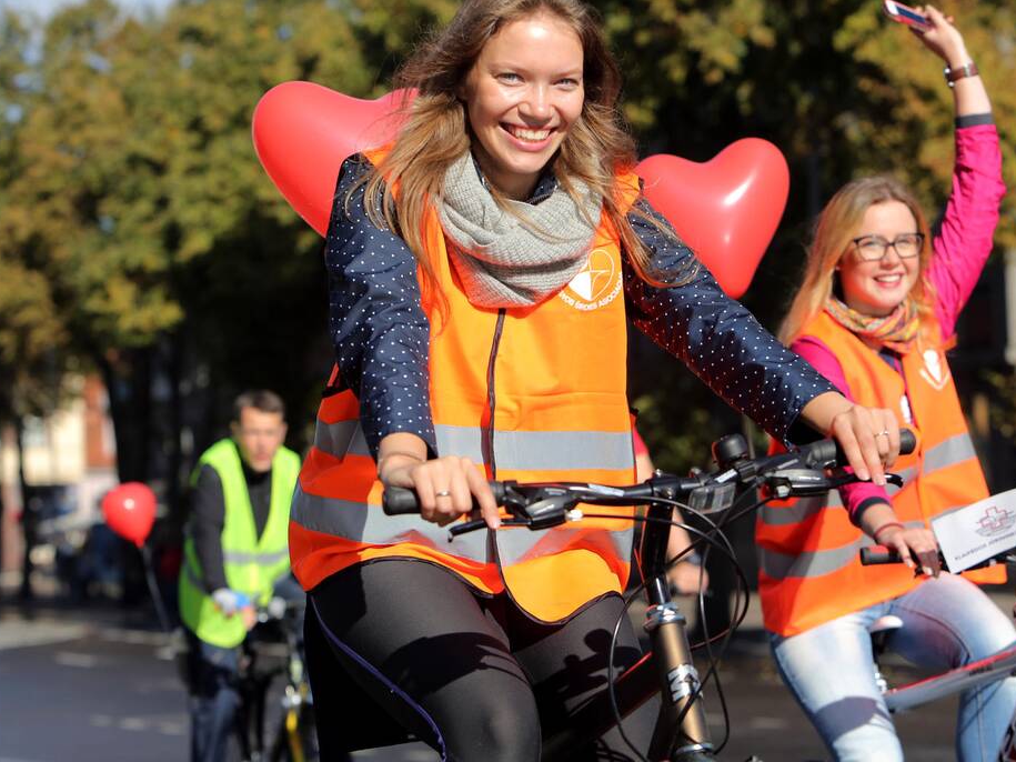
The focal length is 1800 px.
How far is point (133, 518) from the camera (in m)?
7.88
